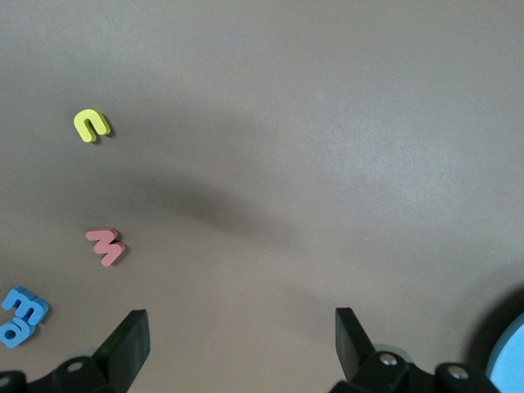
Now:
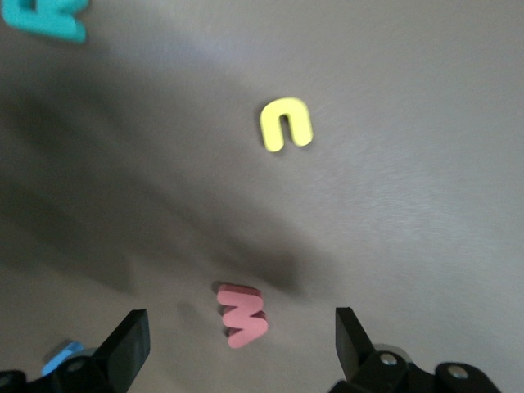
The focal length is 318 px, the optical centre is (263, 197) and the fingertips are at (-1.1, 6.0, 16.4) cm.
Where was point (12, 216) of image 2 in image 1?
out of view
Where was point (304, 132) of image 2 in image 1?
[101, 126]
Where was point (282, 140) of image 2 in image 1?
[94, 134]
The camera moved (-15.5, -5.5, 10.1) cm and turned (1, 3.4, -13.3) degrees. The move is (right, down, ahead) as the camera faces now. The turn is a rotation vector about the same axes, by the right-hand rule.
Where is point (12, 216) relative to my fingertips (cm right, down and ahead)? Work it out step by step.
In image 1: out of view, so can't triangulate
Depth ≈ 17.2 cm
Right of the camera ≈ -13.8 cm
Down from the camera ≈ 1.0 cm
Offset = (right, down, depth) - fingertips = (-13.8, 1.0, 17.2) - (-1.1, 6.0, 16.4) = (-12.7, -5.0, 0.8) cm
If I closed now, would that point be between the fingertips? no
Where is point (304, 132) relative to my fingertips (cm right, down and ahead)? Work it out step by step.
In image 1: (101, 126)
Lens distortion: small
Without the rotation = (101, 126) rotated by (-1, -3.4, 13.3) degrees = (98, 91)
Shift in x = 98 - 304 = -206 px
Pixels from centre = 98 - 263 = -165 px
Depth = (focal length × move right - pixels from centre × move ahead) / shift = (318 × (-15.5) - (-165) × 10.1) / (-206) = (-4929 - (-1666.5)) / (-206) = -3262.5 / (-206) = 15.8 cm
Right of the camera = (x - centre x) × depth / focal length = (304 - 263) × 15.8 / 318 = 2.0 cm
Down from the camera = (y - centre y) × depth / focal length = (132 - 197) × 15.8 / 318 = -3.2 cm
Offset = (right, down, depth) - fingertips = (2.0, -3.2, 15.8) - (-1.1, 6.0, 16.4) = (3.1, -9.2, -0.6) cm
If I closed now, would that point be between the fingertips? no
